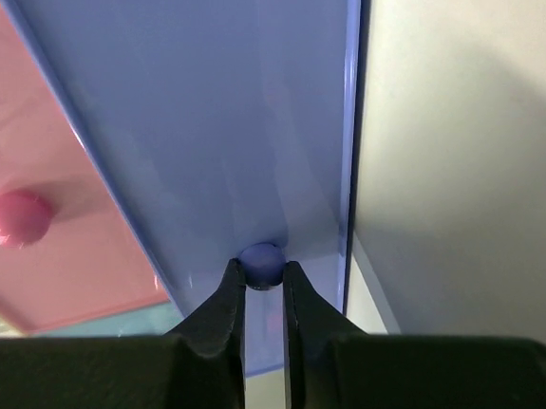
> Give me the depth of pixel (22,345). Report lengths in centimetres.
3.4
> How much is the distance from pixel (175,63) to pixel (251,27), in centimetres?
2.1
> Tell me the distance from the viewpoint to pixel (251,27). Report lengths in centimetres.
9.4
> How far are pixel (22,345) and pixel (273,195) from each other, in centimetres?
10.0
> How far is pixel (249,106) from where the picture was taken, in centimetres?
10.7
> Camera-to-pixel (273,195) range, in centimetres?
13.0
